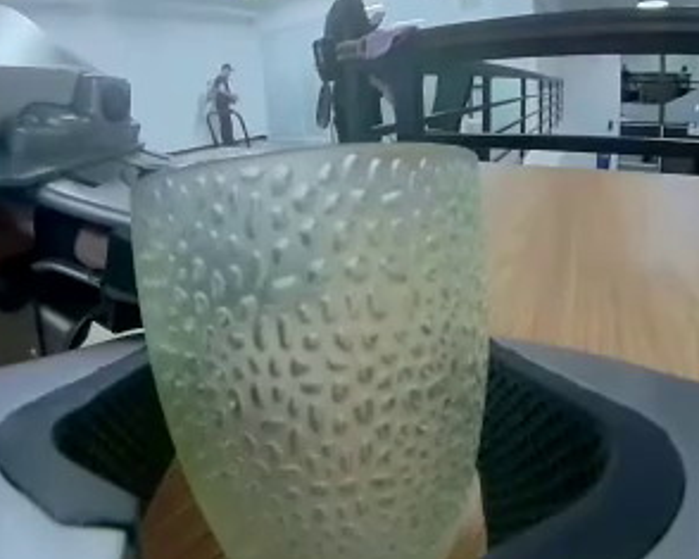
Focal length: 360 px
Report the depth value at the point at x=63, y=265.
10.4 cm.
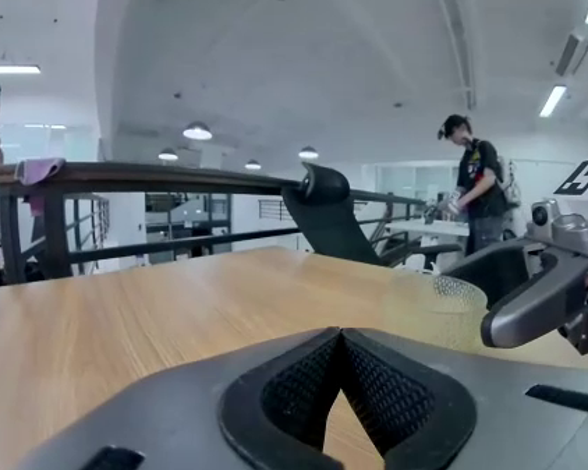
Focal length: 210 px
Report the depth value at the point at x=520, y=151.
277.0 cm.
